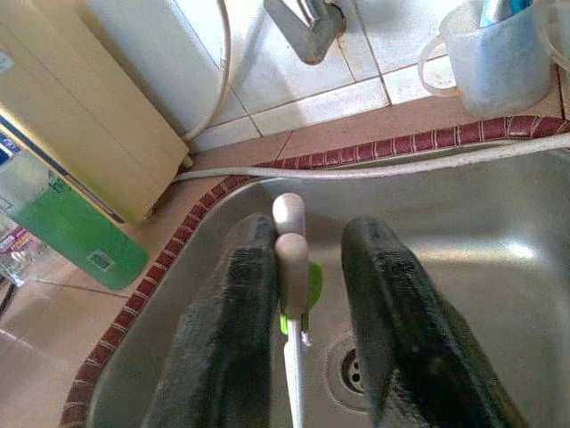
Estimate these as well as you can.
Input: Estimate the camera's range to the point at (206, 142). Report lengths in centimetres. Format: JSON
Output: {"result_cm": 56.0}
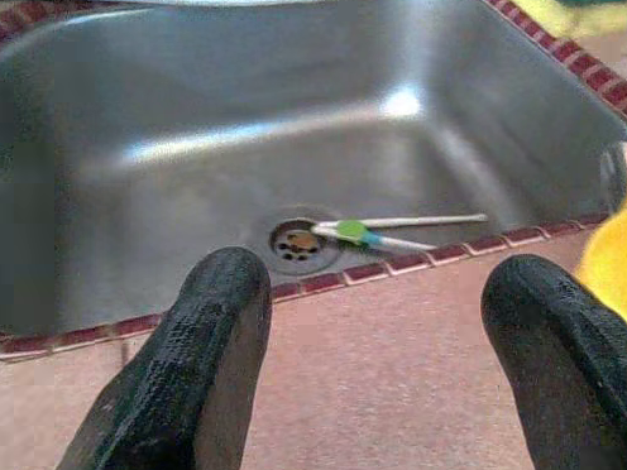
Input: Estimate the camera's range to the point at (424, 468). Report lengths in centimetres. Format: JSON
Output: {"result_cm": 16.4}
